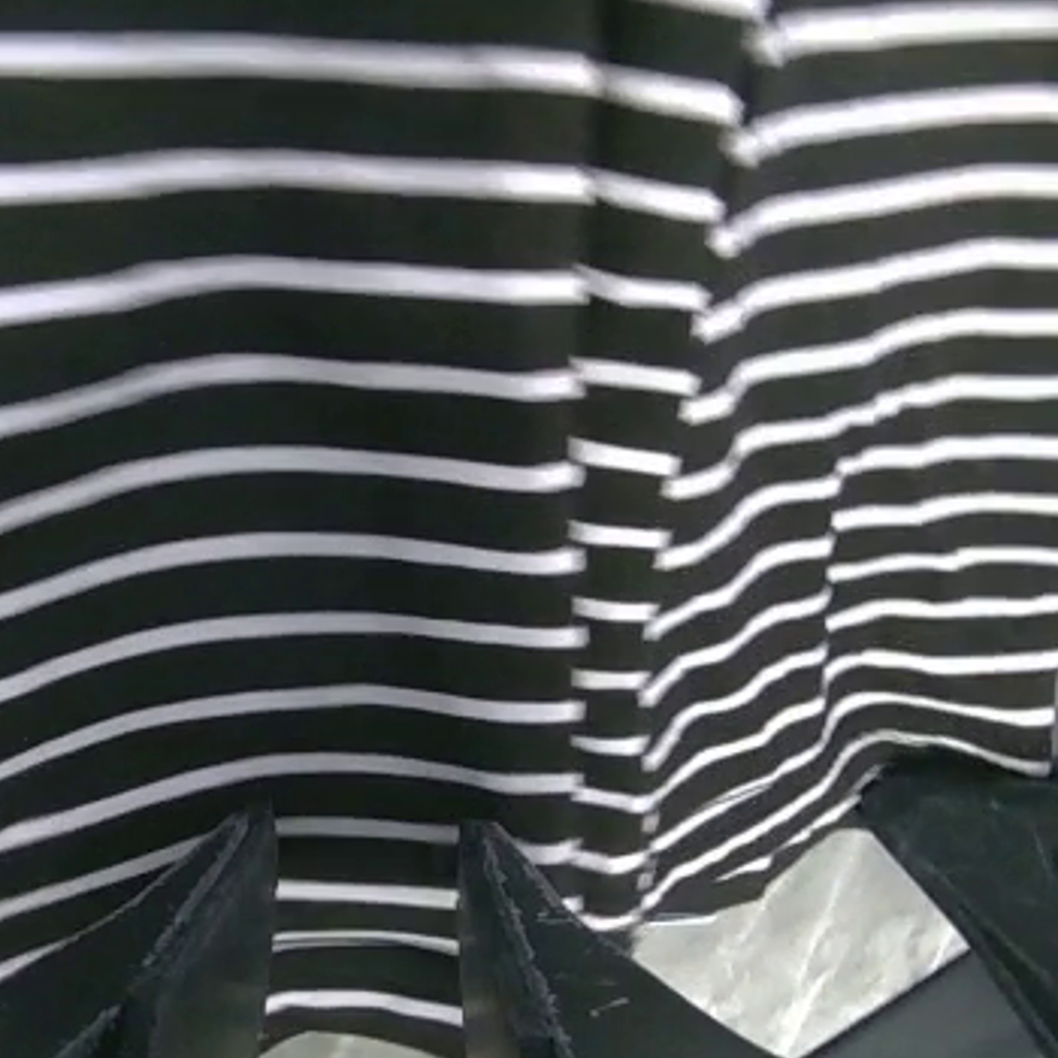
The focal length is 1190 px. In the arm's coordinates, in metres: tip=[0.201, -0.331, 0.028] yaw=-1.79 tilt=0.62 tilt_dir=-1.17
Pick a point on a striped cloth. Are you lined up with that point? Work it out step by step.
Striped cloth: pixel (376, 403)
Where the gripper would land if lowered straight down: (334, 808)
Offset right in the image ~ 0.005 m
Offset up in the image ~ 0.053 m
Image right, in the arm's axes = (cos(yaw), sin(yaw)) = (cos(-1.79), sin(-1.79)) = (-0.217, -0.976)
Image up, in the arm's axes = (-sin(yaw), cos(yaw)) = (0.976, -0.217)
Move = offset right * image right + offset up * image up = 0.005 * (-0.217, -0.976) + 0.053 * (0.976, -0.217) = (0.051, -0.016) m
Target = tip + move = (0.201, -0.331) + (0.051, -0.016) = (0.252, -0.347) m
Length of the move = sqrt(0.051**2 + (-0.016)**2) = 0.053 m
Lined up (within 0.02 m)? 0.053 >= 0.02, so no
